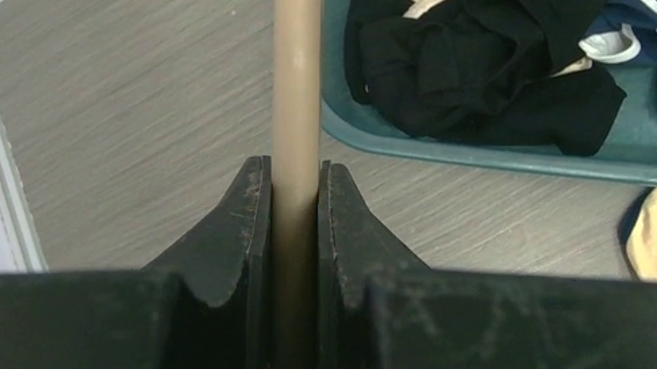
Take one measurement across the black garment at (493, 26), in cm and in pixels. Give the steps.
Physical size ≈ 18.5 cm
Opposite edges: (346, 26), (587, 26)
Size in the image = 587 - 346 = 241 px
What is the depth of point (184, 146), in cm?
54.7
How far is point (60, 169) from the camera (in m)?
0.578
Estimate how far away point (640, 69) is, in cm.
45.0
